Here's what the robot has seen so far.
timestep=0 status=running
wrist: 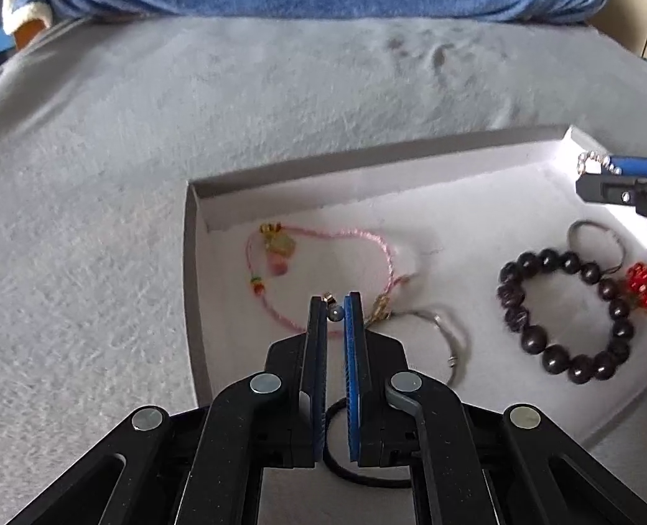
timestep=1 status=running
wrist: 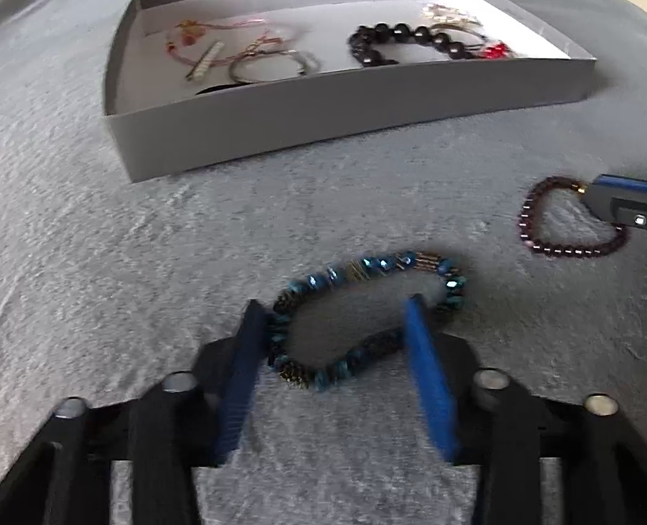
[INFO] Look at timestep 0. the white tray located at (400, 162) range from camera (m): 0.23
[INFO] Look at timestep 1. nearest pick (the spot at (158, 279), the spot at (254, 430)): spot at (254, 430)
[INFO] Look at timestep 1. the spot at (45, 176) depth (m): 0.15
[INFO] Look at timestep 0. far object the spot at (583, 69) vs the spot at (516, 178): spot at (583, 69)
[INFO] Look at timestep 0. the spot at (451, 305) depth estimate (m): 0.18
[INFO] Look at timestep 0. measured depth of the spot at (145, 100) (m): 0.33
